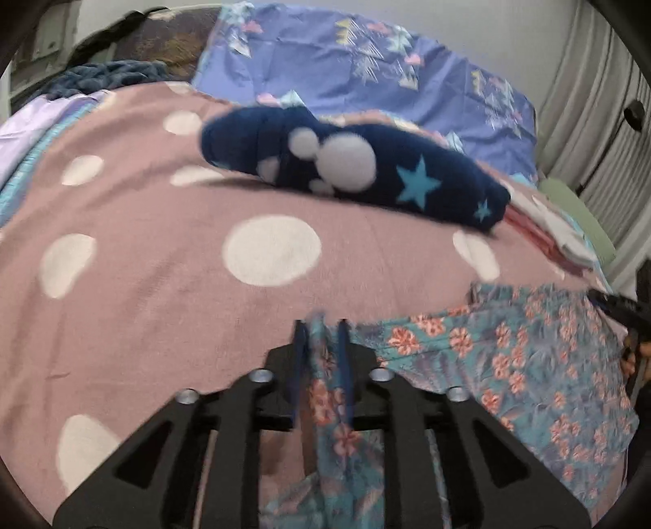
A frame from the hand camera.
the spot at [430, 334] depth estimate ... 141 millimeters
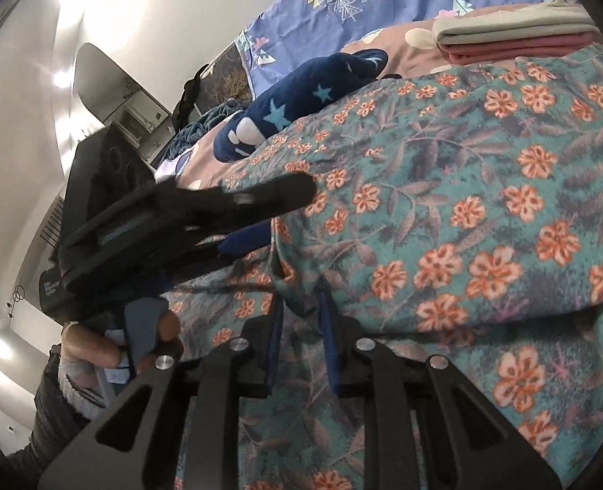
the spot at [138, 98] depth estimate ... 2582 millimeters
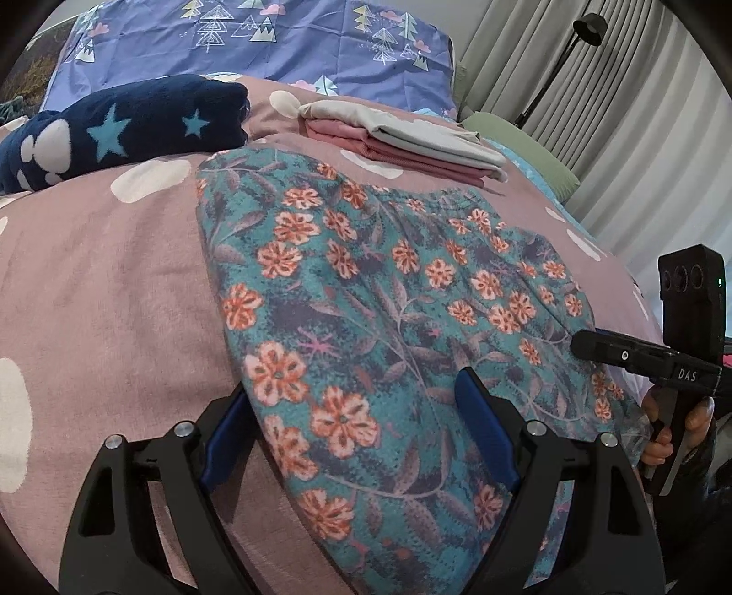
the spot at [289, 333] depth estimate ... 90 millimeters
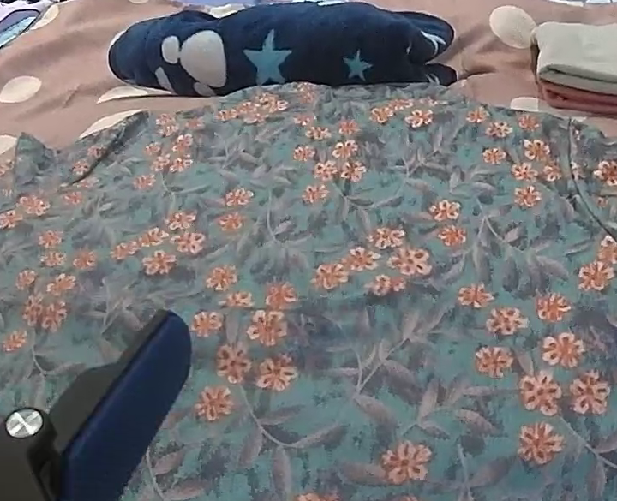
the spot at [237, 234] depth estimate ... 317 millimeters
